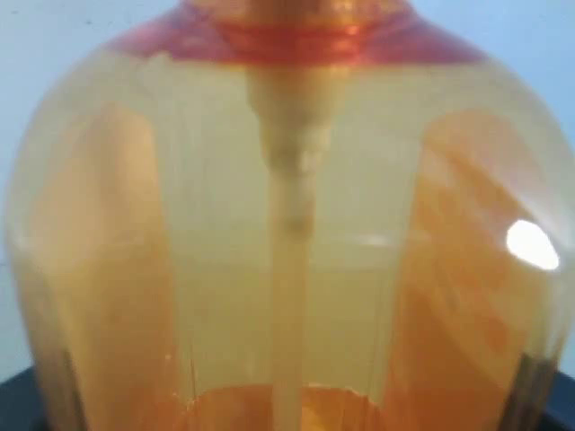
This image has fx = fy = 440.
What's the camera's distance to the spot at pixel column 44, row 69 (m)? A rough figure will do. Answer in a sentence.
The camera sees the spot at pixel column 44, row 69 at a depth of 0.43 m.
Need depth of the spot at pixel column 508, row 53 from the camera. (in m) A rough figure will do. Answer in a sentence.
The range from the camera to the spot at pixel column 508, row 53 is 0.39 m.
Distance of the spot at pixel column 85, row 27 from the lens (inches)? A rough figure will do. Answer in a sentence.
The range from the camera to the spot at pixel column 85, row 27 is 16 in.
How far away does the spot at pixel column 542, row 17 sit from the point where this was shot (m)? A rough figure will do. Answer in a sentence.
Measured from the camera, the spot at pixel column 542, row 17 is 0.38 m away.
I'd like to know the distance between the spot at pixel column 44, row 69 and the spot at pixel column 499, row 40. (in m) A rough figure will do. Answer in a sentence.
The 3D distance between the spot at pixel column 44, row 69 and the spot at pixel column 499, row 40 comes to 0.42 m.
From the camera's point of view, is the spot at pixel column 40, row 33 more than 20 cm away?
Yes
